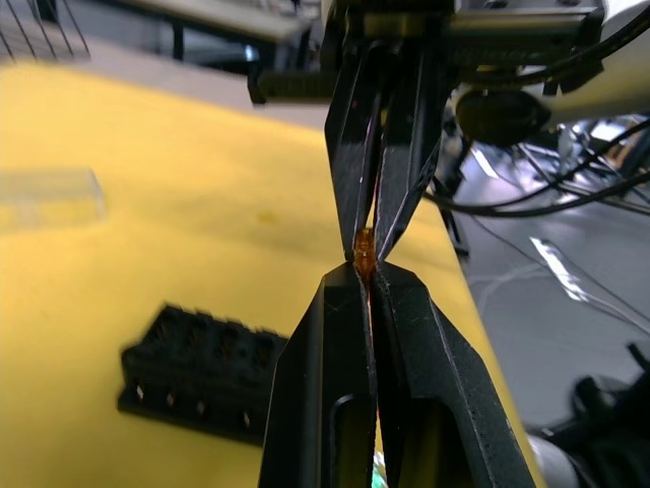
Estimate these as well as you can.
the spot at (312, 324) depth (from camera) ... 0.071m
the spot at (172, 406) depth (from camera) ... 0.170m
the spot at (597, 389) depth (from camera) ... 0.501m
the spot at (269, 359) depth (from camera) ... 0.183m
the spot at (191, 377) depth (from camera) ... 0.166m
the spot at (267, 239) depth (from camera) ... 0.298m
